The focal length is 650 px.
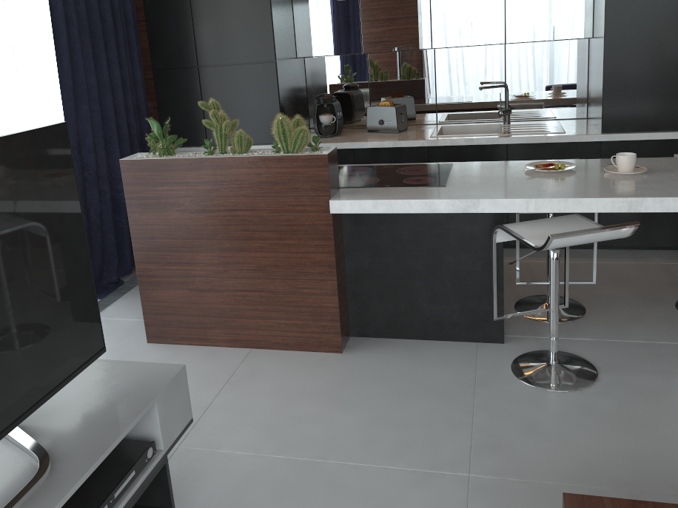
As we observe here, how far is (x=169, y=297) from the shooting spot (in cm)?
328

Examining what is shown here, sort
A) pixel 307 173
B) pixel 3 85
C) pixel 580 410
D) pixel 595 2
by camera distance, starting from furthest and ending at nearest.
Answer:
pixel 595 2, pixel 3 85, pixel 307 173, pixel 580 410

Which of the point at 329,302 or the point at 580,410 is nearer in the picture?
the point at 580,410

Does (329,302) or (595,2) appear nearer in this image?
(329,302)

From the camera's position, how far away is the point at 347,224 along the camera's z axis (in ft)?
10.2

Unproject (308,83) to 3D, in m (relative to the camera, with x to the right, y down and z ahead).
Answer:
(-0.24, -1.32, 4.97)

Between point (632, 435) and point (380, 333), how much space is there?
4.01 feet

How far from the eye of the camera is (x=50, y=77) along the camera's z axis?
3604 mm

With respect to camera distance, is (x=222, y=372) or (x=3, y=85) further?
(x=3, y=85)

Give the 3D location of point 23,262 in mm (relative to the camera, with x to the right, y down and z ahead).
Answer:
(-795, 22, 1639)

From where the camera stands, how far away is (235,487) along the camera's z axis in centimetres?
230

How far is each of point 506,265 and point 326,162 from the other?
1.72m

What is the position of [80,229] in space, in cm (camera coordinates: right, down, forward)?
(-74, -7, 186)

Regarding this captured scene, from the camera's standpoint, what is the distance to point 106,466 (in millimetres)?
1814

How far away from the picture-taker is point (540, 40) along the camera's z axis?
432 cm

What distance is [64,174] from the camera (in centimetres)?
178

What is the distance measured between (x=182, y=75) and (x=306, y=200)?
6.77ft

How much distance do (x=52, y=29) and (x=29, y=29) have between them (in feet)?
0.39

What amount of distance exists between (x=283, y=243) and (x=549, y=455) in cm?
141

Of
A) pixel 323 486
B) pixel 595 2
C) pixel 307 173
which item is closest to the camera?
pixel 323 486

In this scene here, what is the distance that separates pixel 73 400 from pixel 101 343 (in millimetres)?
175

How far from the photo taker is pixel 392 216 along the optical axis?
3.06m

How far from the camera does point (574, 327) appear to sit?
3248 millimetres
